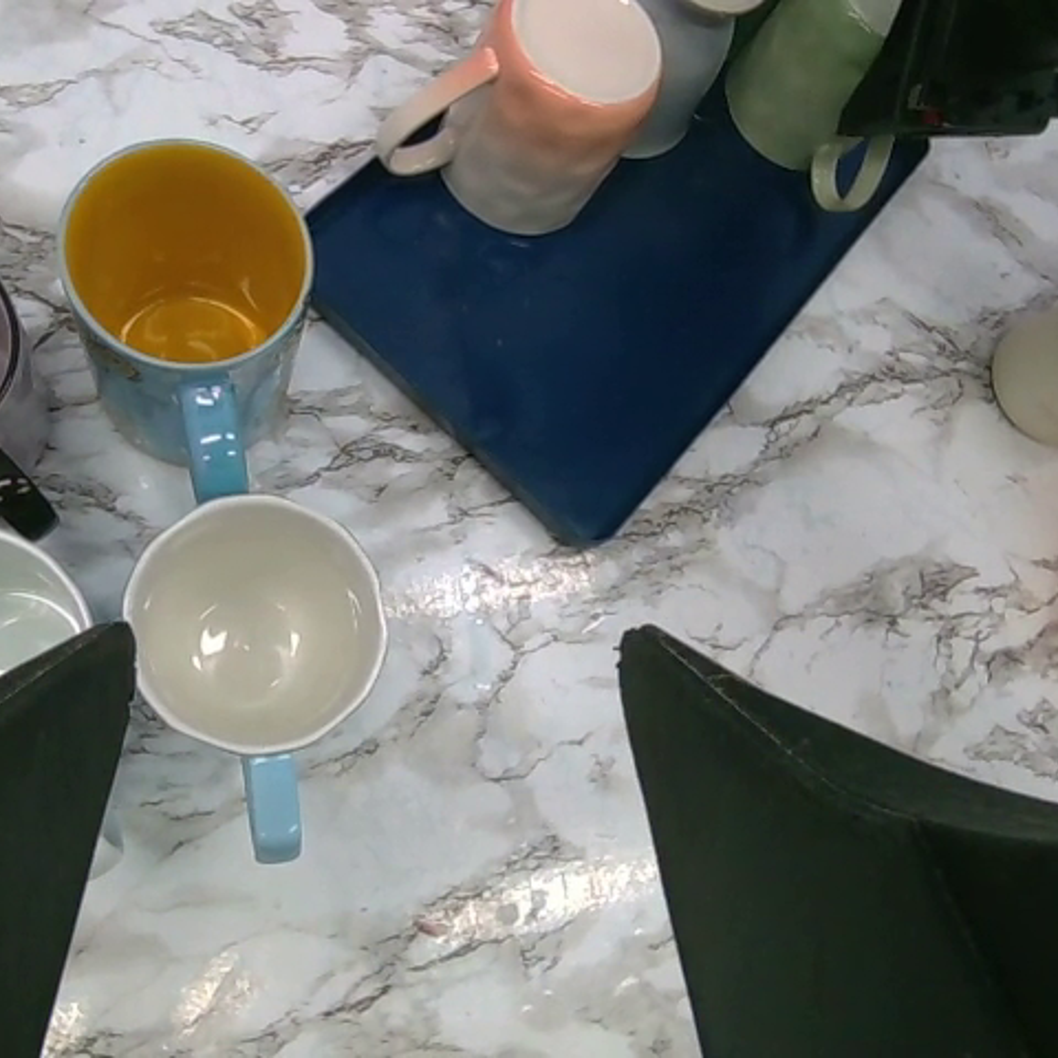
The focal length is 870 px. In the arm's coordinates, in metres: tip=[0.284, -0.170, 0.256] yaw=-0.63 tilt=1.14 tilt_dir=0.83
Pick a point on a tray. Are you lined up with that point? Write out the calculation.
Tray: at (574, 353)
Going straight down, the gripper lands at: (288, 700)
Gap right in the picture: about 0.149 m
Gap up in the picture: about 0.183 m
Picture right, in the arm's axes = (cos(yaw), sin(yaw)) = (cos(-0.63), sin(-0.63)) = (0.808, -0.589)
Picture up, in the arm's axes = (-sin(yaw), cos(yaw)) = (0.589, 0.808)
Move = gap right * picture right + gap up * picture up = 0.149 * (0.808, -0.589) + 0.183 * (0.589, 0.808) = (0.228, 0.060) m
Goal = tip + move = (0.284, -0.170) + (0.228, 0.060) = (0.512, -0.110) m
Length of the move = sqrt(0.228^2 + 0.060^2) = 0.236 m
Lined up (within 0.02 m)? 0.236 >= 0.02, so no
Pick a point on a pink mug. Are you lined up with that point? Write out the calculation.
Pink mug: at (549, 98)
Going straight down, the gripper lands at: (288, 700)
Gap right in the picture: about 0.103 m
Gap up in the picture: about 0.254 m
Picture right, in the arm's axes = (cos(yaw), sin(yaw)) = (cos(-0.63), sin(-0.63)) = (0.808, -0.589)
Picture up, in the arm's axes = (-sin(yaw), cos(yaw)) = (0.589, 0.808)
Move = gap right * picture right + gap up * picture up = 0.103 * (0.808, -0.589) + 0.254 * (0.589, 0.808) = (0.233, 0.145) m
Goal = tip + move = (0.284, -0.170) + (0.233, 0.145) = (0.517, -0.025) m
Length of the move = sqrt(0.233^2 + 0.145^2) = 0.274 m
Lined up (within 0.02 m)? 0.274 >= 0.02, so no
